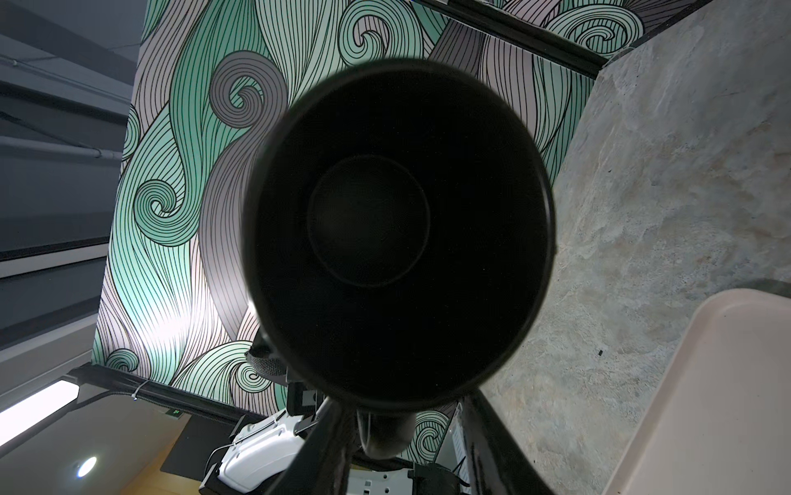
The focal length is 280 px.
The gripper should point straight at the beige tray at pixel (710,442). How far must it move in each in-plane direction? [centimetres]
right by 24.9 cm, down by 15.1 cm
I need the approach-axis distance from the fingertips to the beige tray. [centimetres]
approximately 7.0 cm
